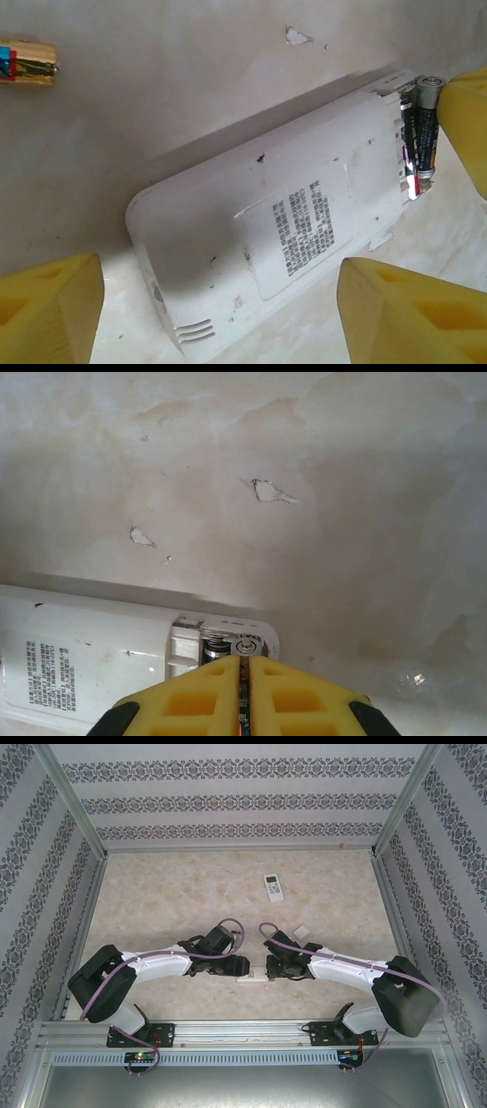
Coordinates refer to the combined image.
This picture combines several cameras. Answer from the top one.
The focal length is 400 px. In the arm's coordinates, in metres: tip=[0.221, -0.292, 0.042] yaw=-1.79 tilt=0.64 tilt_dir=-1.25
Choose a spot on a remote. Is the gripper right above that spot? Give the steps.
Remote: at (275, 228)
Going straight down, the gripper lands at: (196, 255)
Gap right in the image ≈ 0.025 m
Gap up in the image ≈ 0.003 m
Image right, in the arm's axes = (cos(yaw), sin(yaw)) = (cos(-1.79), sin(-1.79)) = (-0.217, -0.976)
Image up, in the arm's axes = (-sin(yaw), cos(yaw)) = (0.976, -0.217)
Move = gap right × image right + gap up × image up = 0.025 × (-0.217, -0.976) + 0.003 × (0.976, -0.217) = (-0.002, -0.025) m
New position = tip + move = (0.221, -0.292) + (-0.002, -0.025) = (0.219, -0.317) m
Distance to move = √((-0.002)² + (-0.025)²) = 0.025 m
Lined up (within 0.02 m)? 0.025 ≥ 0.02, so no
